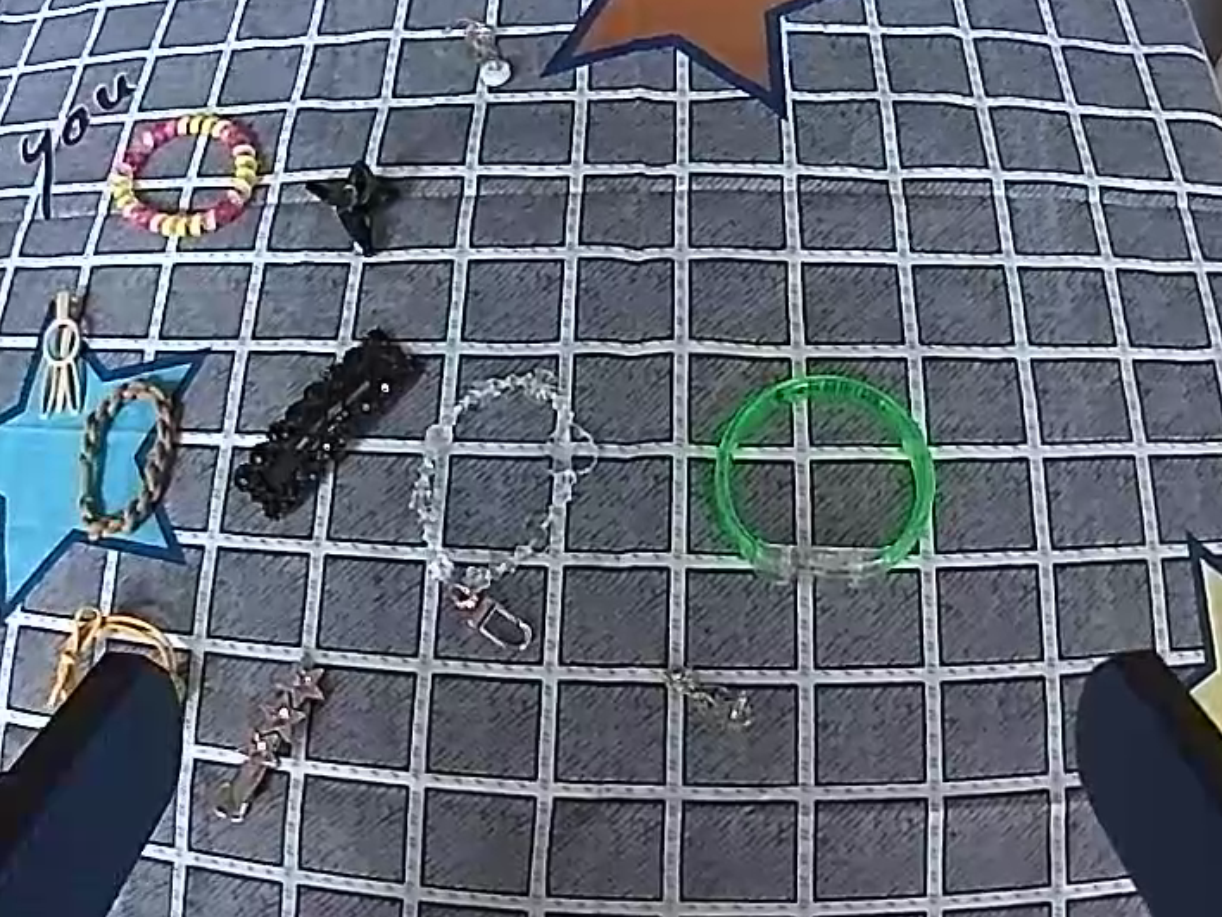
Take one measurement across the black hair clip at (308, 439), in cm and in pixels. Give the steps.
Real size ~ 8.1 cm
Edge pixels: (252, 502), (399, 341)
Size in pixels = sqrt((399 - 252)**2 + (502 - 341)**2) = 218 px
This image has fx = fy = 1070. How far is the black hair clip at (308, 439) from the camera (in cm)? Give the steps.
Depth = focal length * real size / size in pixels = 1070 * 8.1 / 218 = 39.8 cm
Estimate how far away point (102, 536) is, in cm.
36.8
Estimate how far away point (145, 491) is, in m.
0.37
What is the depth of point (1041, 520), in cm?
35.2
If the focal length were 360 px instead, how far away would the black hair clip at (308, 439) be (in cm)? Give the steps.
Depth = focal length * real size / size in pixels = 360 * 8.1 / 218 = 13.4 cm
